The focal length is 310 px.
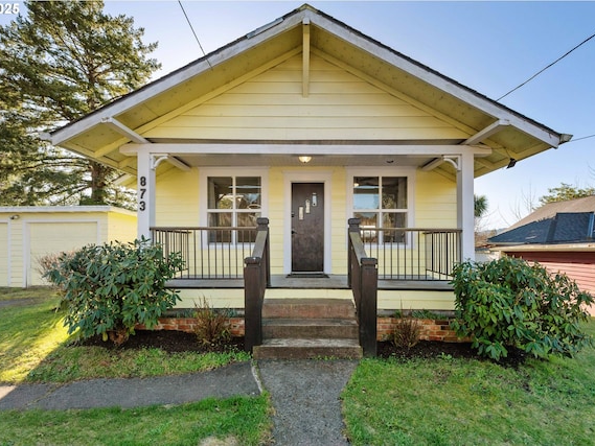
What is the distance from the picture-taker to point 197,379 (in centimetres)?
357

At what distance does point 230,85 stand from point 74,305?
3940mm

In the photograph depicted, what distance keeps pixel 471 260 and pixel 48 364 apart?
19.7 ft

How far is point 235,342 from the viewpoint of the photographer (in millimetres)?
4498

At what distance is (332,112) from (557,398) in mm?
4685

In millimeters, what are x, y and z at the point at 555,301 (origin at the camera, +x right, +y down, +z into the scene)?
(3271, 991, 3779)

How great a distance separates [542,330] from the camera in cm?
386

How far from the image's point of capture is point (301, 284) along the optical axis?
16.9 ft

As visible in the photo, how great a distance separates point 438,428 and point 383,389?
0.69 meters

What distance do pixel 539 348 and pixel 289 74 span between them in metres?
5.26

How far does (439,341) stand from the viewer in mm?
4560

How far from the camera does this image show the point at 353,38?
4.49 m

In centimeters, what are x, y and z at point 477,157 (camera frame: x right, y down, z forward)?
(330, -121, 551)

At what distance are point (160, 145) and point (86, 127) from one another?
3.20ft

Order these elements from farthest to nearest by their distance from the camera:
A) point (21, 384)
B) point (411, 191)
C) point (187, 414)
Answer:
point (411, 191) → point (21, 384) → point (187, 414)

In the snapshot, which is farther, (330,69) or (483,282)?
(330,69)

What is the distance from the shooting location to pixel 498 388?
3.35 meters

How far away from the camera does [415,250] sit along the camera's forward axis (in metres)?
6.53

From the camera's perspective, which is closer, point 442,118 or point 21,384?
point 21,384

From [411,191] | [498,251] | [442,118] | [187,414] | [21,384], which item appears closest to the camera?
[187,414]

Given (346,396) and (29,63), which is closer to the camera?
(346,396)

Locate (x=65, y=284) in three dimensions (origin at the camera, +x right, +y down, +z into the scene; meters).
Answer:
(-3.05, 0.81, 4.12)

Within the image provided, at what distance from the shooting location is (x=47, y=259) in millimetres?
7814
